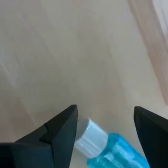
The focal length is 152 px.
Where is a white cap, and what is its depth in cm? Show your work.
Pixel: (92, 133)
Edge pixels: (78, 150), (99, 126)
Span in pixels = sqrt((99 - 78)**2 + (150 - 126)**2) = 32 px
True span ~ 2.4 cm
Distance = focal length * true span / span in pixels = 152 * 2.4 / 32 = 11.4 cm
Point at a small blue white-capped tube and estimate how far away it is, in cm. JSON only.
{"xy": [116, 149], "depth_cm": 11.5}
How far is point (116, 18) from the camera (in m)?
0.122
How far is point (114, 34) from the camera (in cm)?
12.3
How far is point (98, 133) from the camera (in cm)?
11.7
